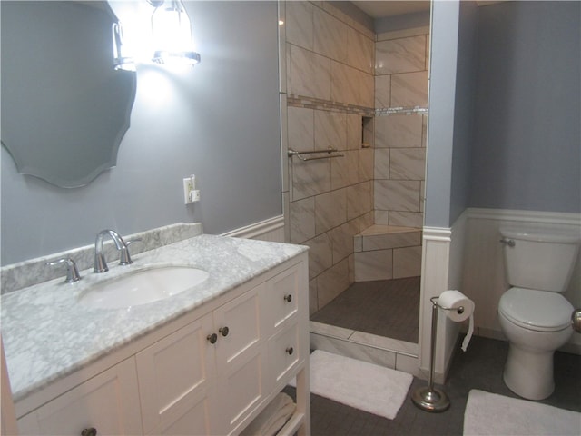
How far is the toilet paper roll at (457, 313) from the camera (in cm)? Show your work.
Opposite edges: (440, 293), (469, 344)
Real span ≈ 28.5 cm
Apparent span = √((469 - 440)² + (344 - 293)²) = 59 px
Focal length ≈ 400 px
Depth = focal length · real span / apparent span = 400 · 28.5 / 59 = 193.2 cm
